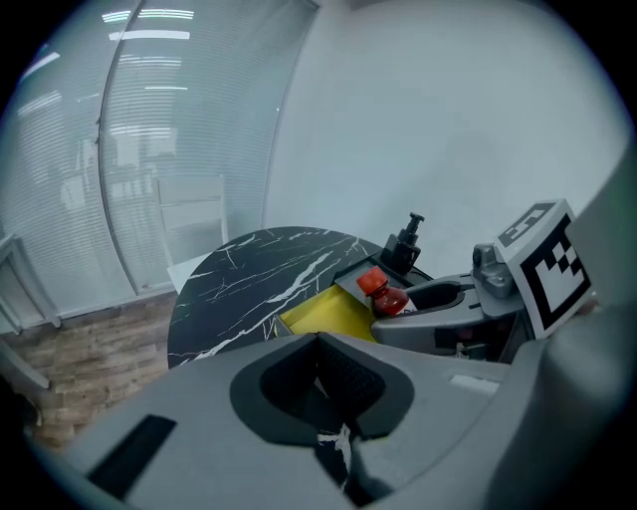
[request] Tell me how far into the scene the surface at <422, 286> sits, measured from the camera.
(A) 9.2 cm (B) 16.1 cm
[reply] B
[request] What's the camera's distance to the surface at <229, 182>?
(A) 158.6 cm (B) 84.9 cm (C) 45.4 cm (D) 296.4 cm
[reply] B
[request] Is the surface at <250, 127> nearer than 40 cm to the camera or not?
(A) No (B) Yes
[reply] A
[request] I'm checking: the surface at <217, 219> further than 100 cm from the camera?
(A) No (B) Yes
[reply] A
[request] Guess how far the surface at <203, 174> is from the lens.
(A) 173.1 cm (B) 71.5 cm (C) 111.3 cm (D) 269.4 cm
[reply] B
